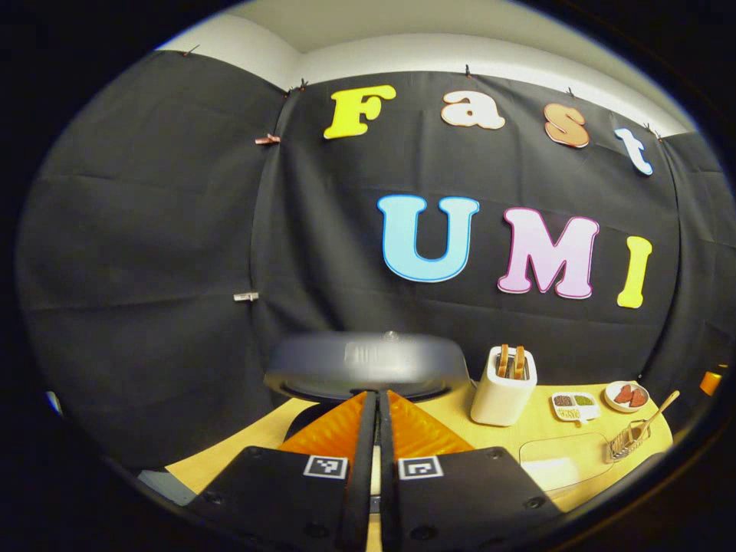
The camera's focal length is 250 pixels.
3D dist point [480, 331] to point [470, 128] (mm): 810
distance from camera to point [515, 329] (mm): 678
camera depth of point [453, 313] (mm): 748
